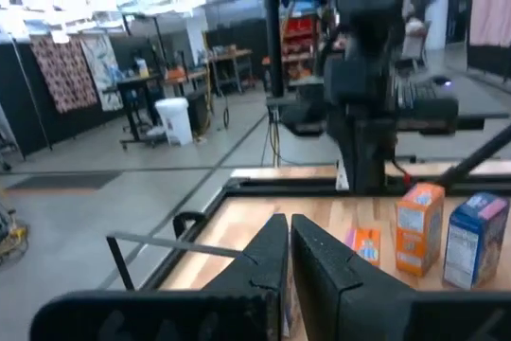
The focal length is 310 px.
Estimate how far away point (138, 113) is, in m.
4.843
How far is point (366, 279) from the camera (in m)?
0.062
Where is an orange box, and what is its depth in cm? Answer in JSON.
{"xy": [421, 203], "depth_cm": 43.3}
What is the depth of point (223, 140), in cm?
423.1
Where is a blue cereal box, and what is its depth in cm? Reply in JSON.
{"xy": [478, 218], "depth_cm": 38.4}
